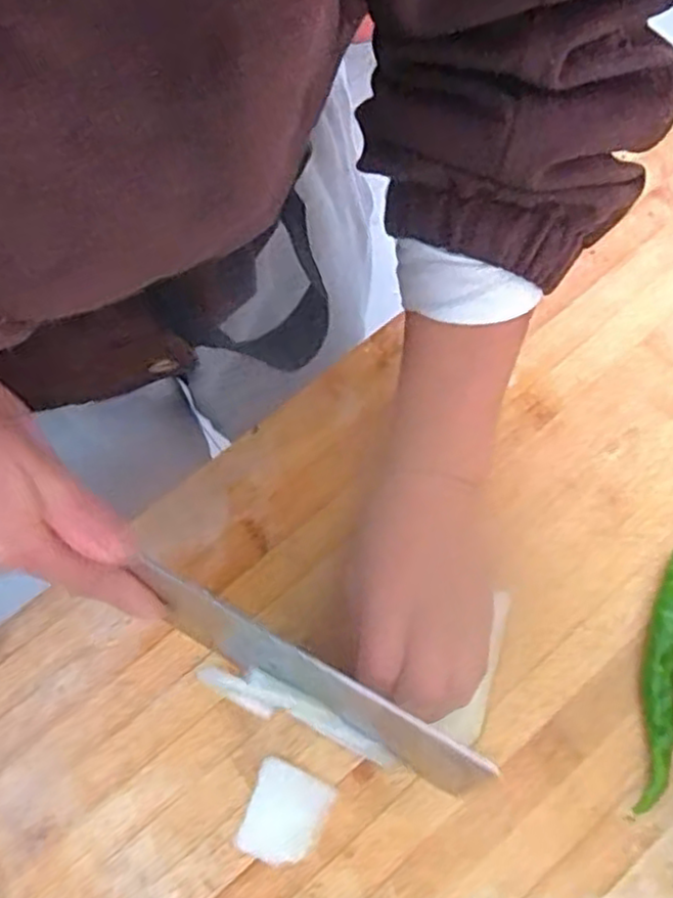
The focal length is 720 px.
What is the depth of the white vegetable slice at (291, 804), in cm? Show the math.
Edges: (303, 770), (262, 862)
Real size ≈ 4.5 cm
Size in the image = sqrt((303 - 262)^2 + (862 - 770)^2) = 101 px
Distance = focal length * real size / size in the image = 720 * 4.5 / 101 = 32.1 cm
